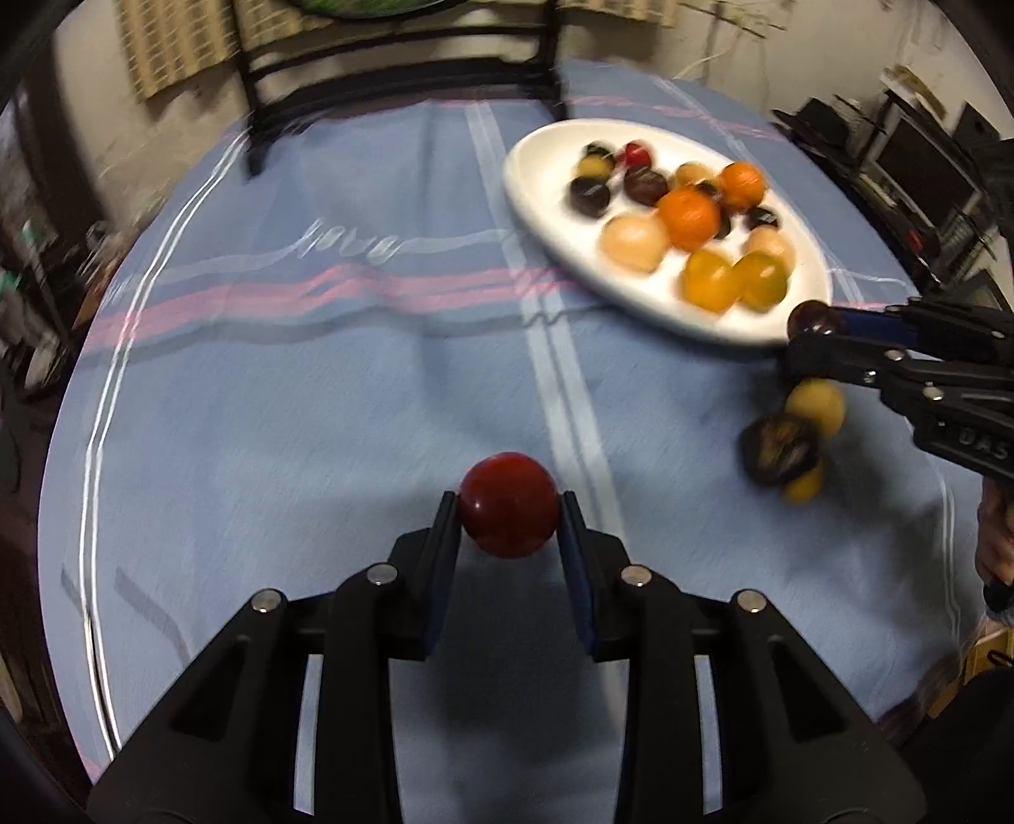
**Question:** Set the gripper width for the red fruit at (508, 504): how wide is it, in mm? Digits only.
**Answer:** 30

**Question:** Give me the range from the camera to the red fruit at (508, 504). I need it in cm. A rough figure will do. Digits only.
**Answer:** 11

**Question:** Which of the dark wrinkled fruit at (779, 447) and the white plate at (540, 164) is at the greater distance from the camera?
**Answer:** white plate

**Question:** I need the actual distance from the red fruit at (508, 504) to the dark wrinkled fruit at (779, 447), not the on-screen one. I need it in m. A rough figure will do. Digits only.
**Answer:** 0.14

